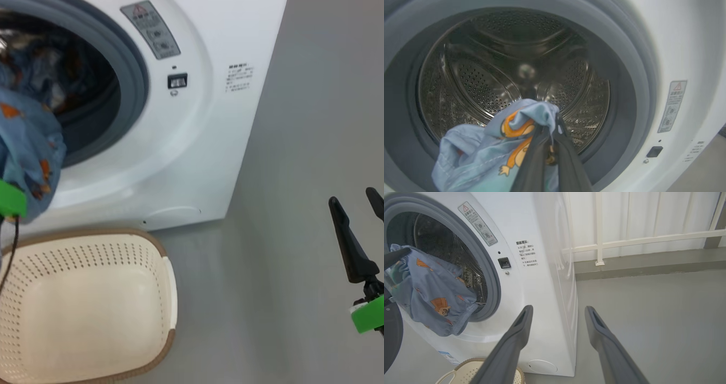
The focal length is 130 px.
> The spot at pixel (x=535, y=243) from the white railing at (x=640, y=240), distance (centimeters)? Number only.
95.9
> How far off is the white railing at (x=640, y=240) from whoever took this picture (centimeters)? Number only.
89.6
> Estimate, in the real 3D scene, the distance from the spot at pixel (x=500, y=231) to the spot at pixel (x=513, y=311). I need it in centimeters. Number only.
20.1
